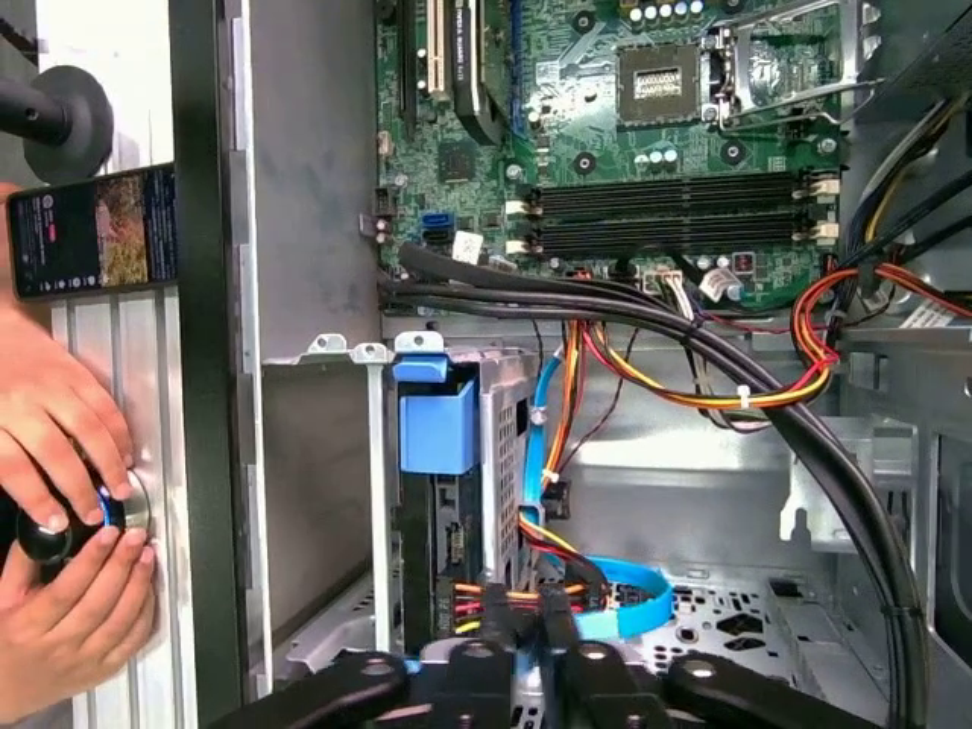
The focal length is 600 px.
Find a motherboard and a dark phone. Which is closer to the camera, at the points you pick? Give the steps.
Motherboard: pixel (565, 137), depth ≈ 32.4 cm
Dark phone: pixel (99, 234), depth ≈ 41.0 cm
Comparison: 32.4 < 41.0
Answer: motherboard
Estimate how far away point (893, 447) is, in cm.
28.6
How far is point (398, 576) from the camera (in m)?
0.217
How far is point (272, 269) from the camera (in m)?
0.259
